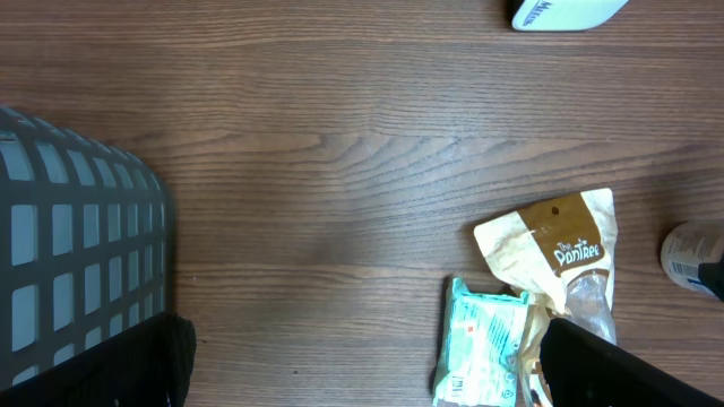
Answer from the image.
**Question:** For a grab at the centre of this view, which way would the grab be too far relative to the grey basket located at [86, 202], right or left?
A) right
B) left
**Answer:** A

**Question:** If the arm reached for the image centre instead of the white barcode scanner, which way would it need to shift to reach the white barcode scanner, left or right?
A) right
B) left
**Answer:** A

